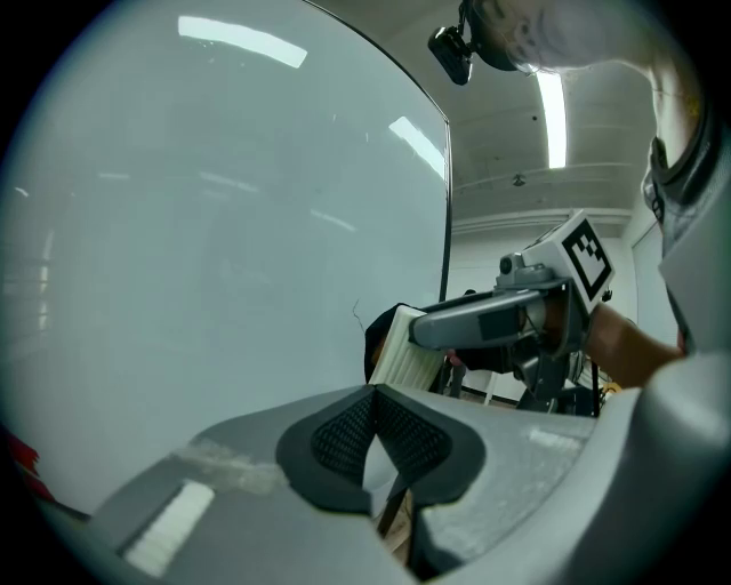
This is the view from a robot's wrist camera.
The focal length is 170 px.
What depth would a depth sensor at the camera report for the point at 399,349? Use inches. It's roughly 5.4 inches from the lens.
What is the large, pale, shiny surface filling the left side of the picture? It is a whiteboard.
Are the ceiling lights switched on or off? The ceiling lights are switched on.
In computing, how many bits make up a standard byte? Eight bits
What distance separates the point at 480,152 from the camera? Use inches. Maybe 65.1 inches.
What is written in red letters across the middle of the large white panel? There are no red letters on the panel; its middle has no writing, just faint reflections and marks.
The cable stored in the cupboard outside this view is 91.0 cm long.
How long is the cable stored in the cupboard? 91.0 cm
